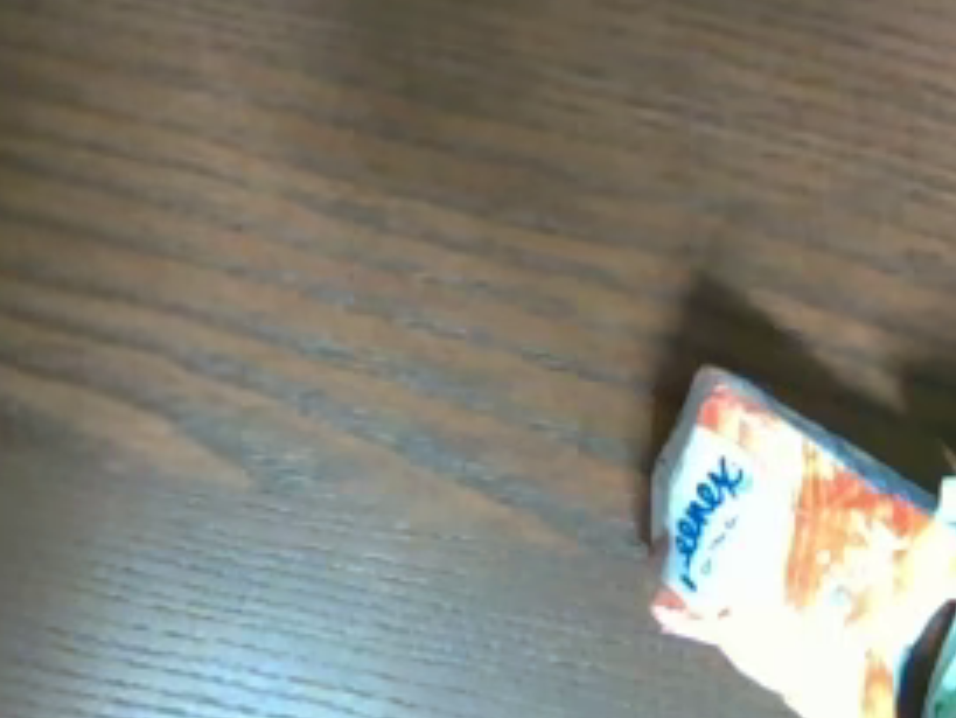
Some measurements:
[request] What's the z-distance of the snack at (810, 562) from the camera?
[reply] About 21.5 centimeters from the camera.
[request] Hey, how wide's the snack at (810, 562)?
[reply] Approximately 5.7 centimeters.
